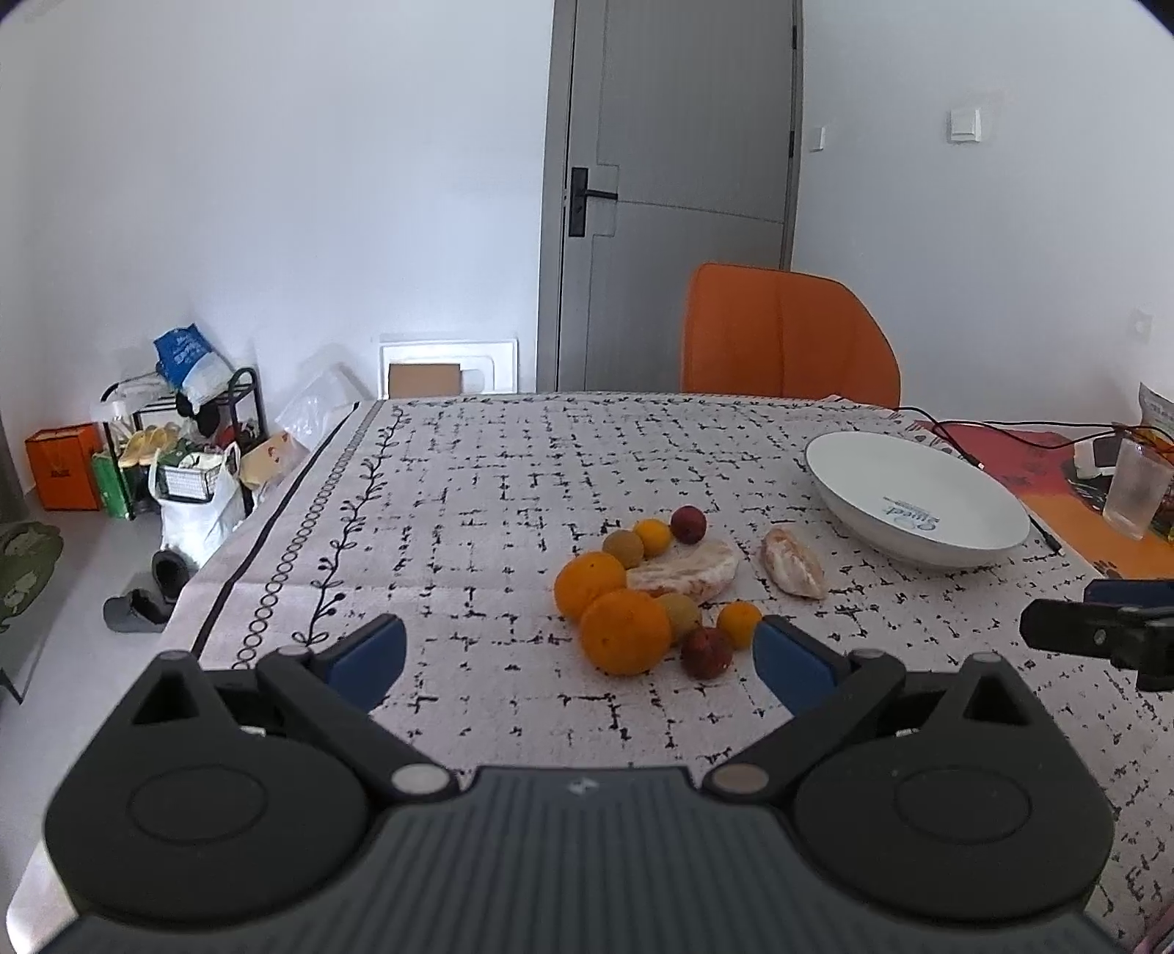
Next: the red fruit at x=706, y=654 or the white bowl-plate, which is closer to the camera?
the red fruit
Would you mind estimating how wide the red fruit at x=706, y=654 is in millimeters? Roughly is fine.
approximately 24 millimeters
